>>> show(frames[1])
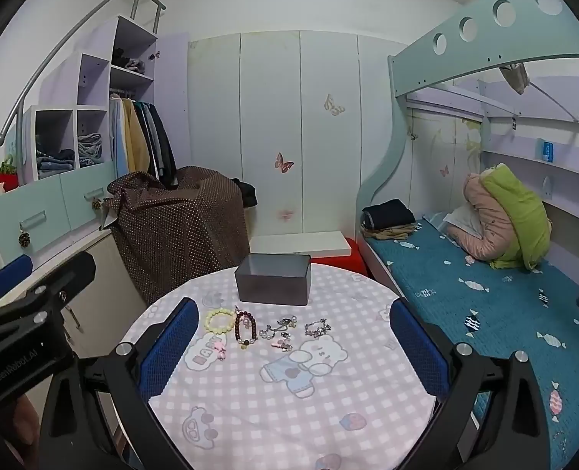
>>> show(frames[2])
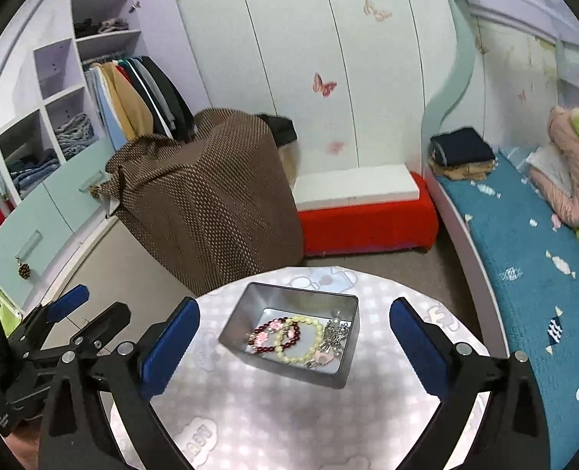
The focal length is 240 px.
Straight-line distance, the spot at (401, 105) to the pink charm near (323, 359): 1.210 m.
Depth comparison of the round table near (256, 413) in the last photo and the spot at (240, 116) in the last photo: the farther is the spot at (240, 116) in the last photo.
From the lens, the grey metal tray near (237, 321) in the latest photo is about 0.279 m away.
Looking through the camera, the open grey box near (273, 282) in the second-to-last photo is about 0.445 m away.
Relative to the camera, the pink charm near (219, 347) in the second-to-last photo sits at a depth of 0.349 m.
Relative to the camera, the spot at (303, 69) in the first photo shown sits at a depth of 1.265 m.
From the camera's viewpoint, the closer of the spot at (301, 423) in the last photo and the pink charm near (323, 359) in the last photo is the spot at (301, 423) in the last photo.
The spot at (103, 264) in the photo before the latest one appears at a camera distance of 0.763 m.
